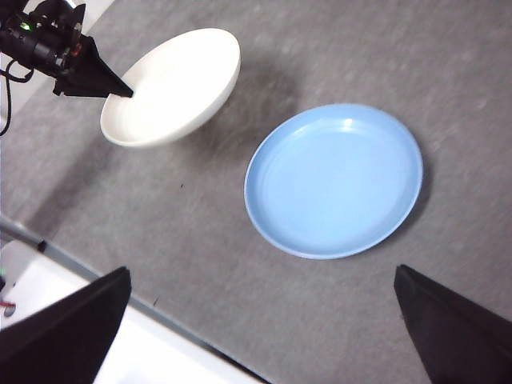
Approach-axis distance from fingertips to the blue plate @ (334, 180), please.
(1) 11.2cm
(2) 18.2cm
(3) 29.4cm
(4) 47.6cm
3
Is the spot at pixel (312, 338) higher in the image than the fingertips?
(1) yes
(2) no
2
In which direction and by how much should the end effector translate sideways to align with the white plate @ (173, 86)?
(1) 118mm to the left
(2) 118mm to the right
1
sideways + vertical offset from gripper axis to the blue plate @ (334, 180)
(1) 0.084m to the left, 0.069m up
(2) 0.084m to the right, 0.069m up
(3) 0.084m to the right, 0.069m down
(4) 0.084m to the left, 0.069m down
3
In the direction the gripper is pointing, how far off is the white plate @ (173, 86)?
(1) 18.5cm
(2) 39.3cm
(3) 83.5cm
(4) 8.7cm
2
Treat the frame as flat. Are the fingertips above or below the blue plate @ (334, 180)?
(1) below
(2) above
1
